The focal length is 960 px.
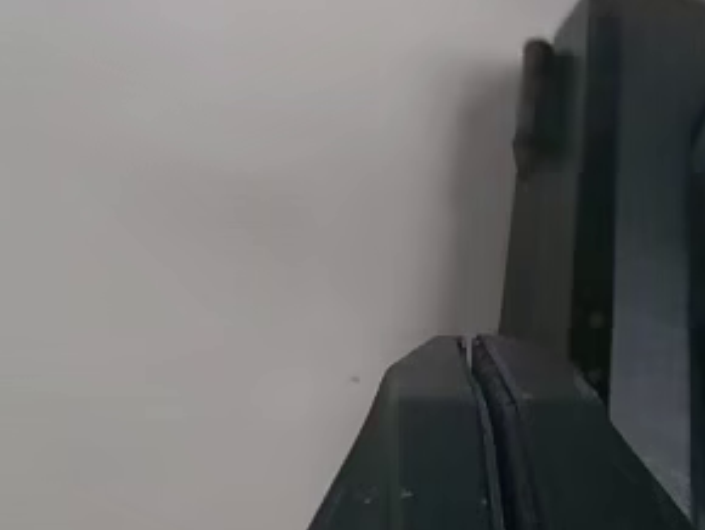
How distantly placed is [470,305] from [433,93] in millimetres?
50

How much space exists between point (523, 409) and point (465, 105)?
0.454ft

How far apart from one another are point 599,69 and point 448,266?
46mm

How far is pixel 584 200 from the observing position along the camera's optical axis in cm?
16.1

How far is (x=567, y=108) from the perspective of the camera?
0.584ft

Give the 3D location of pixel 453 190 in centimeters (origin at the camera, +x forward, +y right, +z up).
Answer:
(19.0, 2.0, 1.5)

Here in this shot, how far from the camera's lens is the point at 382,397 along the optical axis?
0.078 meters

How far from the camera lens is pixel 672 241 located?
160mm

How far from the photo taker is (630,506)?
0.212ft

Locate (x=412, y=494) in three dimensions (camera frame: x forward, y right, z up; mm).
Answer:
(65, 4, -16)

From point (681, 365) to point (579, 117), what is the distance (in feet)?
0.164

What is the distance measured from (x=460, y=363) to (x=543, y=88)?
0.375 ft

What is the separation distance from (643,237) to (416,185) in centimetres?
4.7

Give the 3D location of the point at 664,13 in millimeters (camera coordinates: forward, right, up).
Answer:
(192, 63, 51)

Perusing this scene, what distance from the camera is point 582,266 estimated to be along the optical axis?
152 mm

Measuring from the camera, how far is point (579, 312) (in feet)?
0.484

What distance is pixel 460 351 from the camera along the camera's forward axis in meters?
0.089

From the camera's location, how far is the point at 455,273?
18.0 centimetres
